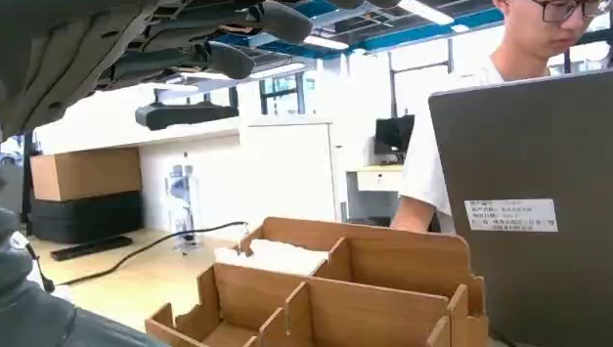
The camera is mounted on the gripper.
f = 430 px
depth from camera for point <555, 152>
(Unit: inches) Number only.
11.7
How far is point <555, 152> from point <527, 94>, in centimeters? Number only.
4.7
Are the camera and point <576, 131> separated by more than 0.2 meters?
yes
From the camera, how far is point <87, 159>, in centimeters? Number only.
119.4
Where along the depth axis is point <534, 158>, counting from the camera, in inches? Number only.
12.1
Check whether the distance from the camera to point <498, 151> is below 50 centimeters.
yes
